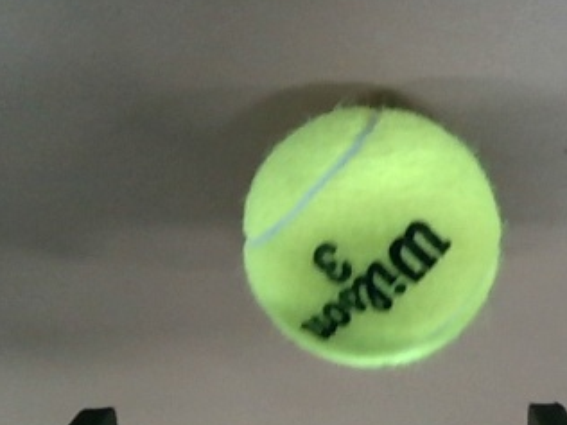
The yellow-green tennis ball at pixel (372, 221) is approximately 0.06 m in width.
